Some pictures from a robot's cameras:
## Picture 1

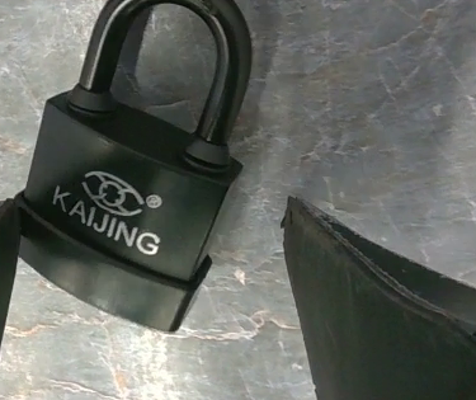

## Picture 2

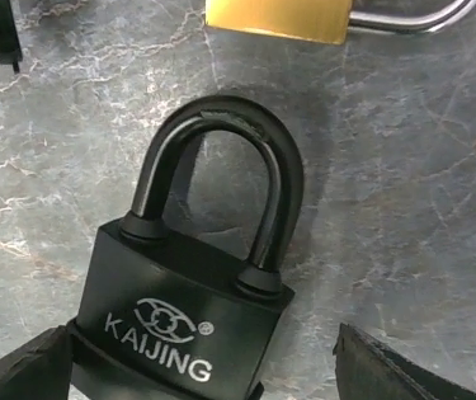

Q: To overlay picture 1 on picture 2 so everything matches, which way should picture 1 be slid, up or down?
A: down
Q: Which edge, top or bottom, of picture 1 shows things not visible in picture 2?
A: bottom
